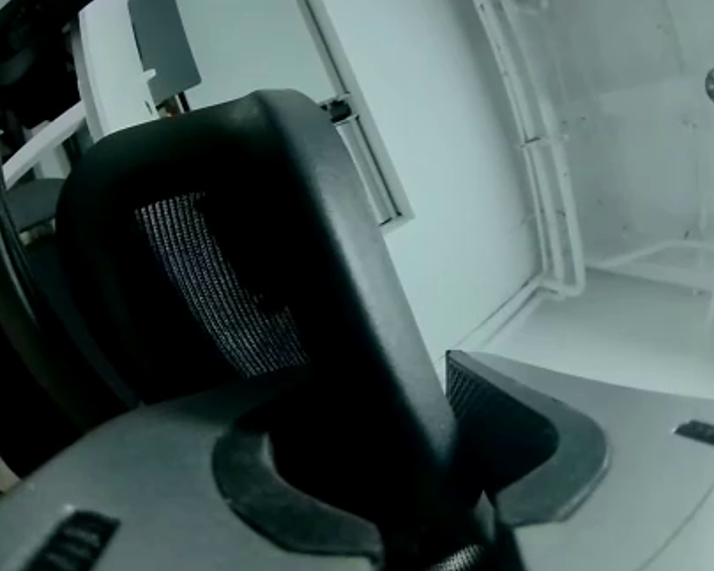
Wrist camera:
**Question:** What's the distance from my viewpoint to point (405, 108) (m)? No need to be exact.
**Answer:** 1.32 m

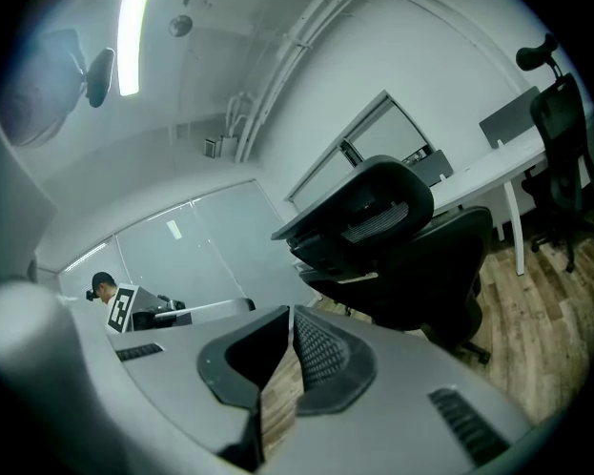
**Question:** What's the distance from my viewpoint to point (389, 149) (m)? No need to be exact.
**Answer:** 1.27 m

